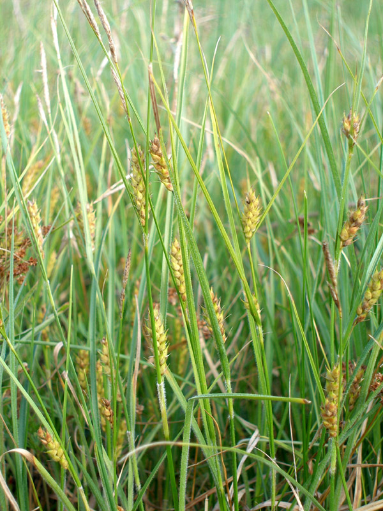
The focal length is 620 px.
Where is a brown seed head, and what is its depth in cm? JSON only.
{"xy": [52, 448], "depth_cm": 21.6}
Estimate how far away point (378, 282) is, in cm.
21.6
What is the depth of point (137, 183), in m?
0.208
